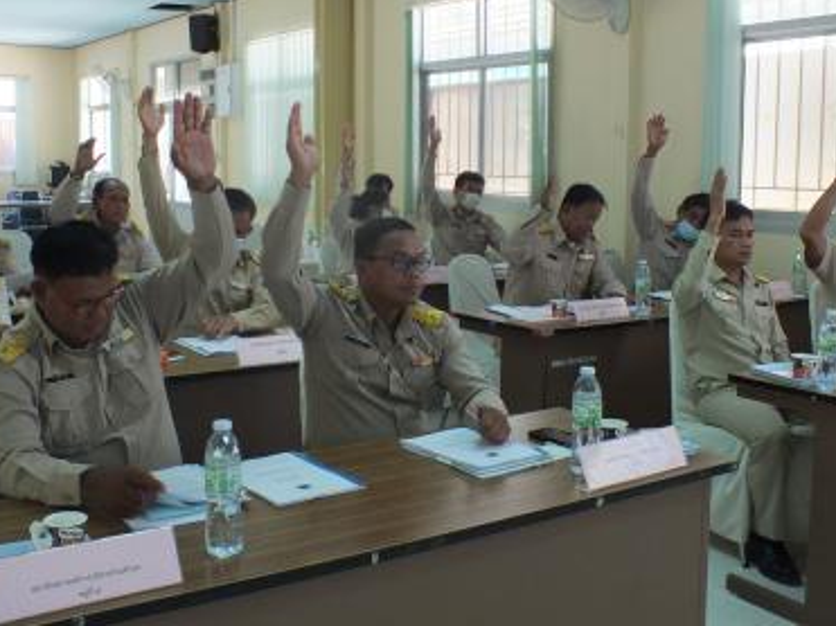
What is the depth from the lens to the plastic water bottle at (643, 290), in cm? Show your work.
Edges: (641, 258), (641, 315)
Physical size parallel to the image plane ≈ 27.3 cm
Size in pixels = 315 − 258 = 57 px
Focal length ≈ 950 px
Distance = focal length × physical size / size in pixels = 950 × 27.3 / 57 = 455.0 cm
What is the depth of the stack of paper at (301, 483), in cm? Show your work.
Edges: (241, 465), (362, 487)
Physical size parallel to the image plane ≈ 25.3 cm
Size in pixels = √((362 − 241)² + (487 − 465)²) = 123 px
Distance = focal length × physical size / size in pixels = 950 × 25.3 / 123 = 195.4 cm
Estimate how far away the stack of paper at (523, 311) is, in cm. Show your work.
Edges: (488, 310), (552, 312)
Physical size parallel to the image plane ≈ 28.7 cm
Size in pixels = √((552 − 488)² + (312 − 310)²) = 64 px
Distance = focal length × physical size / size in pixels = 950 × 28.7 / 64 = 426.0 cm
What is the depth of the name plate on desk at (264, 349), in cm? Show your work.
Edges: (235, 353), (301, 346)
Physical size parallel to the image plane ≈ 22.3 cm
Size in pixels = √((301 − 235)² + (353 − 346)²) = 66 px
Distance = focal length × physical size / size in pixels = 950 × 22.3 / 66 = 321.0 cm
